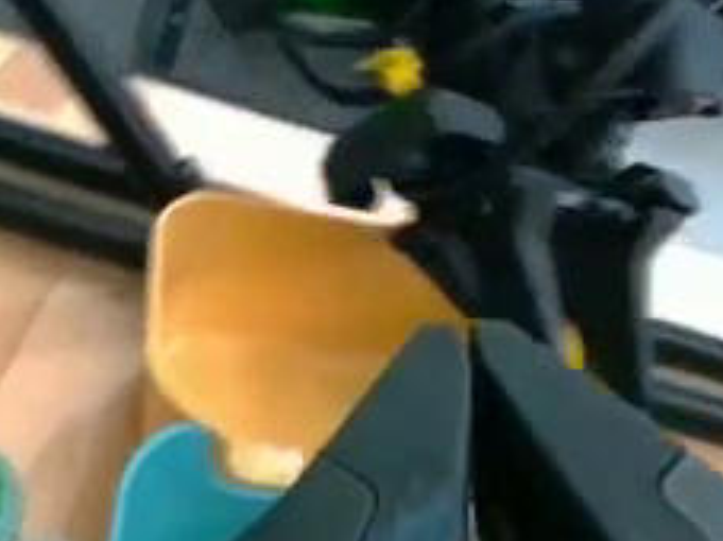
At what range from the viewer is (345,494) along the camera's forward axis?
0.07 m

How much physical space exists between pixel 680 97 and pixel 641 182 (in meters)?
0.07

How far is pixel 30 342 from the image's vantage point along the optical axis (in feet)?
1.55

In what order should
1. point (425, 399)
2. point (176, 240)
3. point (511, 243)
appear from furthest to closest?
point (176, 240)
point (511, 243)
point (425, 399)

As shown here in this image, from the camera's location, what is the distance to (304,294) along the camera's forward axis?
1.690ft

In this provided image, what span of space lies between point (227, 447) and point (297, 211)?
15.7cm

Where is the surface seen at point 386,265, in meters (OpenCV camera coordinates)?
(0.013, -0.003, 0.516)

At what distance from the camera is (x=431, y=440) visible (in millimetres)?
79

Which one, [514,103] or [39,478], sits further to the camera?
[39,478]

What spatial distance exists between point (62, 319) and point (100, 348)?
0.02 m

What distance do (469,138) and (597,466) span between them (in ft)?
0.80

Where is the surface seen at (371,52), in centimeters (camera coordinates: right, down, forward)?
(0.3, -8.1, 38.0)

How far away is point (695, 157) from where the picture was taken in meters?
2.83

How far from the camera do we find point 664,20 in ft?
1.15

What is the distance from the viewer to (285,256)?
0.51 meters

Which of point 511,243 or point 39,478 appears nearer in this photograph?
point 511,243

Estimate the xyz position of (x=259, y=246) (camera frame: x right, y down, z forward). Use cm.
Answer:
(-4.9, -1.2, 50.2)

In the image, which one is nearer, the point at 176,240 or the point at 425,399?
the point at 425,399

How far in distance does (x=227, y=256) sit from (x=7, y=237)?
0.12 meters

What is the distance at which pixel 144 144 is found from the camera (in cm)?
51.1

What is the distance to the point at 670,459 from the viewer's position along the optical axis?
0.249ft

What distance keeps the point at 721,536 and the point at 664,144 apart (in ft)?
9.53

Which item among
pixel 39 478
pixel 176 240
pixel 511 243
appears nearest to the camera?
pixel 511 243
